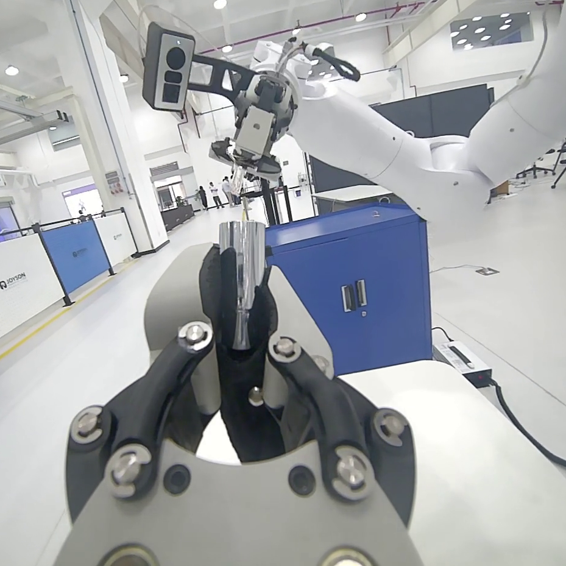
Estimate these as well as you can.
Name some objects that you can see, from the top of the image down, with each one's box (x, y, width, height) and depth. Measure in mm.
- black partition screen: [310, 84, 183, 108]; 3622 mm
- blue metal cabinet: [266, 204, 166, 170]; 1128 mm
- white barrier panel: [94, 213, 43, 54]; 5501 mm
- blue barrier panel: [41, 221, 68, 72]; 4372 mm
- white power supply box: [433, 341, 59, 47]; 1374 mm

